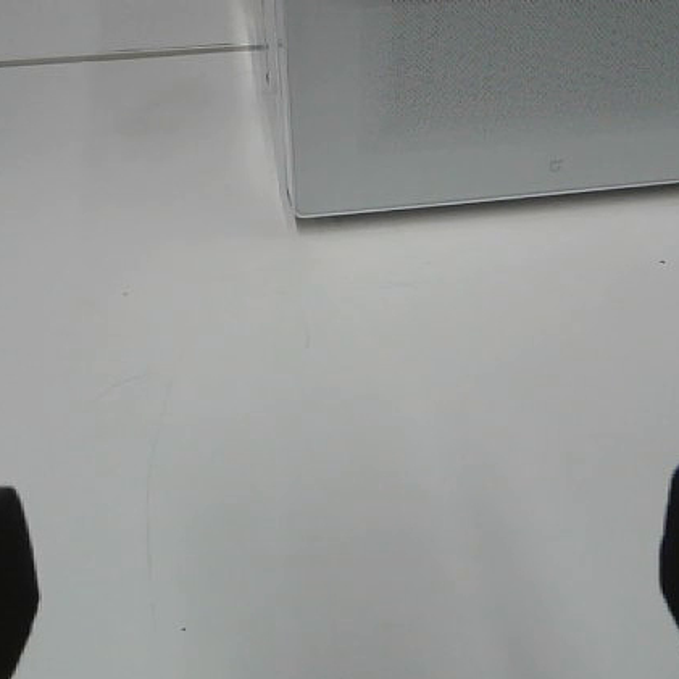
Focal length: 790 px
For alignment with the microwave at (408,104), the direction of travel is right.
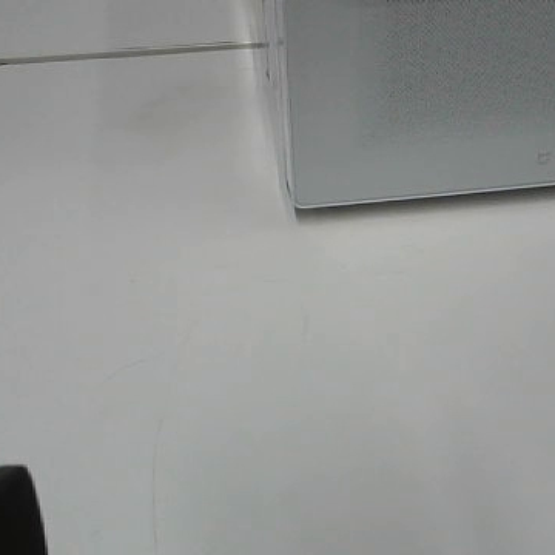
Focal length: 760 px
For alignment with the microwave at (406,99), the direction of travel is right.
